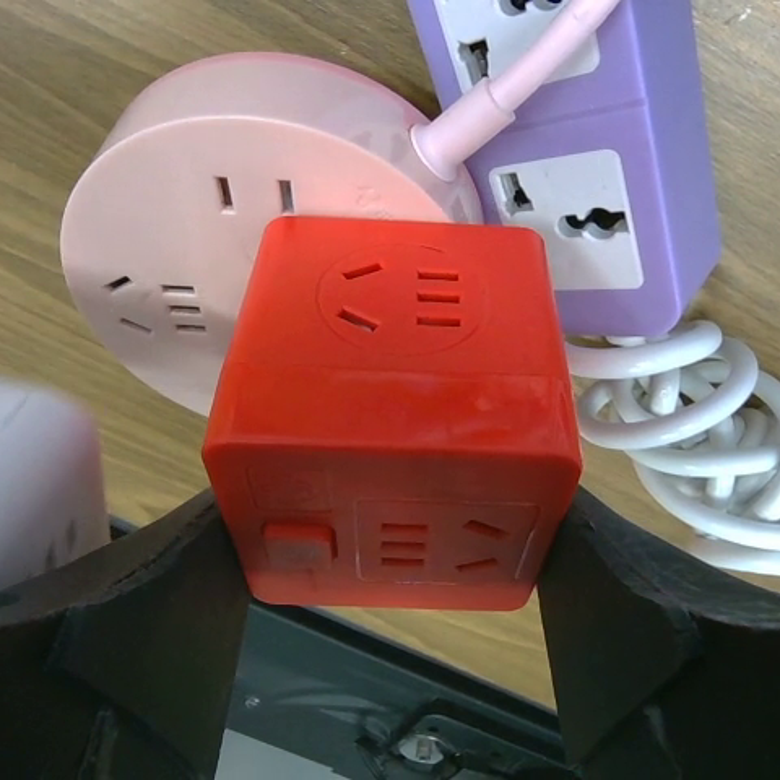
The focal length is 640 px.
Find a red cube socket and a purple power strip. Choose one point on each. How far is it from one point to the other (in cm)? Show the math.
Red cube socket: at (392, 455), depth ≈ 9.8 cm
Purple power strip: at (637, 106), depth ≈ 12.8 cm
Gap across the image ≈ 8.3 cm
Depth gap = 12.8 − 9.8 = 3.0 cm
Total distance = √(gap across the image² + depth gap²) = √(8.3² + 3.0²) = 8.8 cm
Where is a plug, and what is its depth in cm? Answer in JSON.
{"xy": [602, 163], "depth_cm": 13.7}
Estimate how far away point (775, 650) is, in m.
0.045
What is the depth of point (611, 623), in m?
0.082
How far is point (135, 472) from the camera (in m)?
0.282
